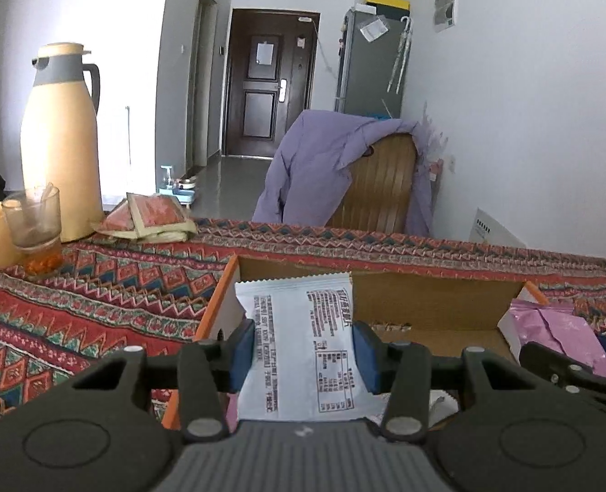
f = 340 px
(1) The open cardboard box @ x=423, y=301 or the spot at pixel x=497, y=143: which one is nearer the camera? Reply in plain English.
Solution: The open cardboard box @ x=423, y=301, it seems.
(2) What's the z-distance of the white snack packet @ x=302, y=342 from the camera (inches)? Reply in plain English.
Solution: 5.5 inches from the camera.
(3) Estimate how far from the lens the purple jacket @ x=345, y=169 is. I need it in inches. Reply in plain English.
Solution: 42.6 inches or so.
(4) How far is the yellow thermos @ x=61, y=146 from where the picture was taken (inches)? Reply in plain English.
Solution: Looks like 15.4 inches.
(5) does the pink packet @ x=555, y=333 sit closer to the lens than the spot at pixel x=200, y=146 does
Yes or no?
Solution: yes
